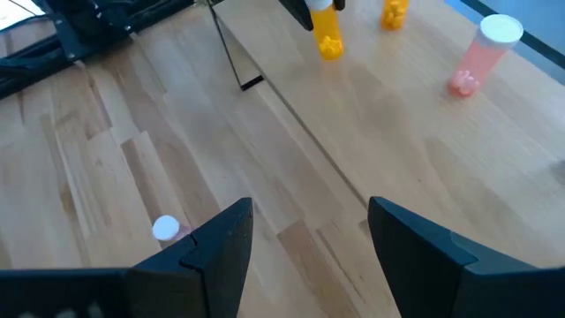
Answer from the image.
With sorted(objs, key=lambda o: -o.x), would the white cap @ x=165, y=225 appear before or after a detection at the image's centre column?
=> after
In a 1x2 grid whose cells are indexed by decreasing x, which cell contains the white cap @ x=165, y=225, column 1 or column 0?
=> column 1
